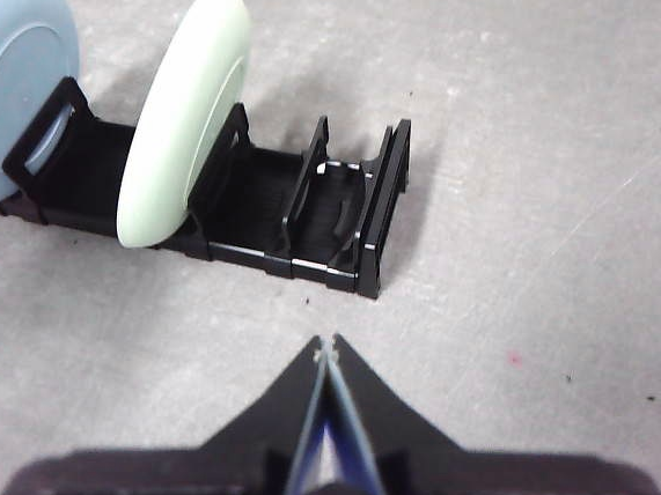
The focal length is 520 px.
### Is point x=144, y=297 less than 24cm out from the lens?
No.

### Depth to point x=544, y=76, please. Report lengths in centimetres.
I'd say 51.3cm.

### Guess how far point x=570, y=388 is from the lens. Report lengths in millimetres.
The camera is 365mm from point x=570, y=388.

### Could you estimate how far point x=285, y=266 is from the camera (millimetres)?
I'd say 415mm.

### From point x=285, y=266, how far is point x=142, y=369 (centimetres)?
The distance is about 13.3cm.

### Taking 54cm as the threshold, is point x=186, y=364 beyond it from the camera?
No.

